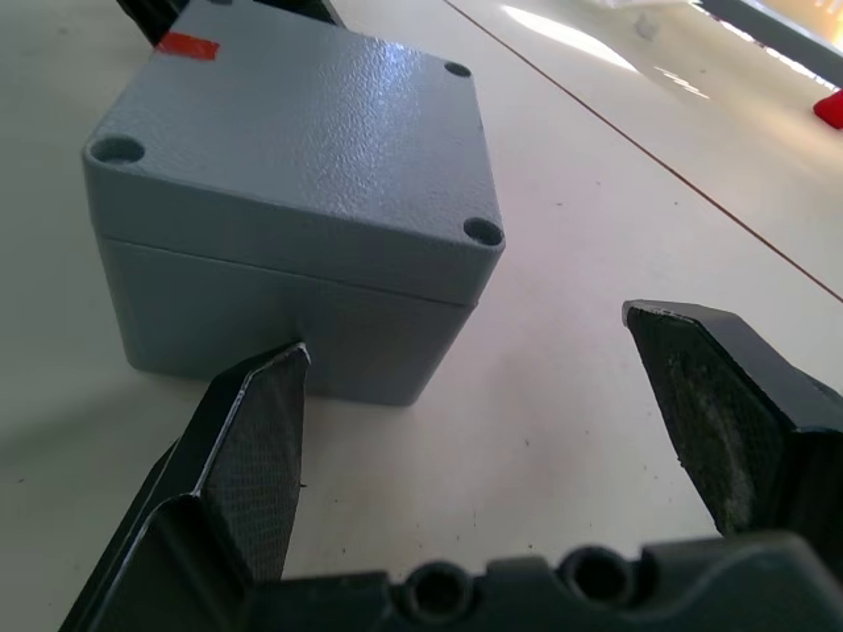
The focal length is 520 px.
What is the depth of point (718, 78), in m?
0.45
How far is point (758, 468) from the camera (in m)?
0.06
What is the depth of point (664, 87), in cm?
40.5
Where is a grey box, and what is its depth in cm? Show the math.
Location: (291, 187)
Endpoints: (85, 170), (500, 226)
Apparent size = sqrt((500 - 85)^2 + (226 - 170)^2) = 419 px
Actual size: about 6.5 cm
Distance from the camera = focal length * actual size / apparent size = 520 * 6.5 / 419 = 8.1 cm
